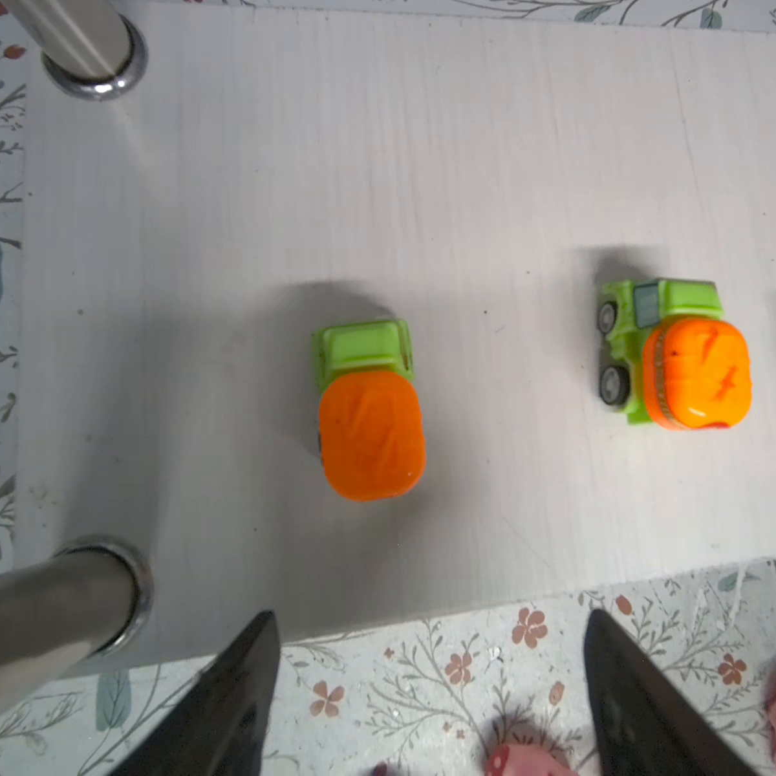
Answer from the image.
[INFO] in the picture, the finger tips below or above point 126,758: above
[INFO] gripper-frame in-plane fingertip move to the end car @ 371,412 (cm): 1.4 to the left, 3.2 up
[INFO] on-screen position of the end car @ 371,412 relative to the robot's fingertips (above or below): above
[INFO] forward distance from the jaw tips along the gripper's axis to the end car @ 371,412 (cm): 3.7
